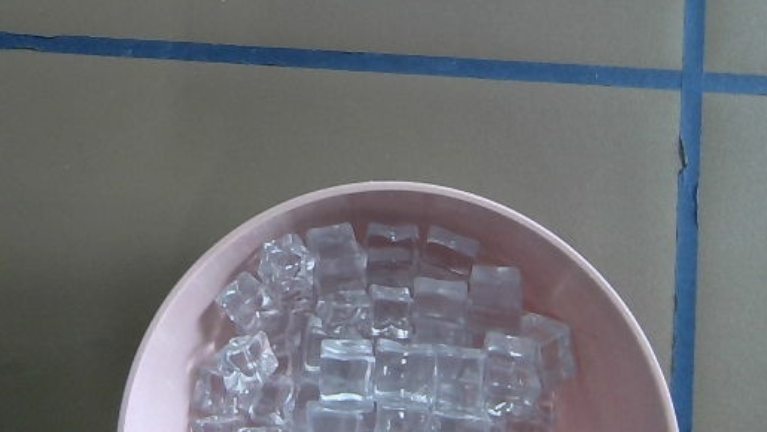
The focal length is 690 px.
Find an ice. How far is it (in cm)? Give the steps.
Pixel: (405, 365)
Edges: (376, 370), (434, 373)
Size in the image = √((434 − 376)² + (373 − 370)²) = 58 px
Physical size ≈ 2.4 cm
Depth = focal length × physical size / size in the image = 690 × 2.4 / 58 = 28.6 cm
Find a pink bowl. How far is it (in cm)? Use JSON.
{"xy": [617, 428], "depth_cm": 27.2}
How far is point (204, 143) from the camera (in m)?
0.363
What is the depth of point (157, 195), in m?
0.363
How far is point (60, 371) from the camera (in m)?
0.358
